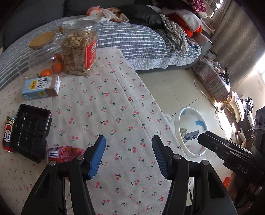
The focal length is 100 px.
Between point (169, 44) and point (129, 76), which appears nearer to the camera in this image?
point (129, 76)

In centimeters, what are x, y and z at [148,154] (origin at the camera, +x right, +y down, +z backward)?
(4.1, 9.8, -21.1)

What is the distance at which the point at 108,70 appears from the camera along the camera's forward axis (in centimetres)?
29.0

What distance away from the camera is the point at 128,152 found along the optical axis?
20.4cm

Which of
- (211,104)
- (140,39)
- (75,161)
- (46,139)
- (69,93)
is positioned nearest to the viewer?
(75,161)

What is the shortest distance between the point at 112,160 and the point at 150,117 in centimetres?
14.1

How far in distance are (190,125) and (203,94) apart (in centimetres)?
87.0

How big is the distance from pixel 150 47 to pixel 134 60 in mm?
117

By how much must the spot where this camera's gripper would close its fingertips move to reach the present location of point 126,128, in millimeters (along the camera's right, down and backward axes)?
(-7, 5, -96)

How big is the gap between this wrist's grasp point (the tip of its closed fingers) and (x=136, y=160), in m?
0.100

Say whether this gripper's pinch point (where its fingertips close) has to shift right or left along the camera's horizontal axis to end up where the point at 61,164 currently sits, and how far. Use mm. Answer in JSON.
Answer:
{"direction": "left", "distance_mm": 58}

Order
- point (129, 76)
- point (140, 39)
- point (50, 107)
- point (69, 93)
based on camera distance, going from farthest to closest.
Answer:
point (140, 39) → point (129, 76) → point (69, 93) → point (50, 107)

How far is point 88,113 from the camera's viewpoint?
8.53 inches

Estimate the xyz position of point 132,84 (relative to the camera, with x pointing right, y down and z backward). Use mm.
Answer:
(7, -82, -299)

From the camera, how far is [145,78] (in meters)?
0.785

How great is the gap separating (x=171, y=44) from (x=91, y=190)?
2.489ft

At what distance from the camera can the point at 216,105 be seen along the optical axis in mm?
955

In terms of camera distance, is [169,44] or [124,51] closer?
[124,51]

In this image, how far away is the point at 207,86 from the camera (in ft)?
3.286

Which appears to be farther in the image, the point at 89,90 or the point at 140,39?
the point at 140,39

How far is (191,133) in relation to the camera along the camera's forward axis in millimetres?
352

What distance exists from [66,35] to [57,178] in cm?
25.8

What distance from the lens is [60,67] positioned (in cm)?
22.8

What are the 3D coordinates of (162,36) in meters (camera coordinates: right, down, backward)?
(0.214, -0.484, -0.500)

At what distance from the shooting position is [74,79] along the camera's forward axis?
0.807ft

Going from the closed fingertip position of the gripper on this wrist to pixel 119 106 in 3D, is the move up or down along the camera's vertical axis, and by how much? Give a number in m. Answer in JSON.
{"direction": "up", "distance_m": 0.048}

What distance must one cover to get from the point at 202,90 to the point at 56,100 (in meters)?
1.351
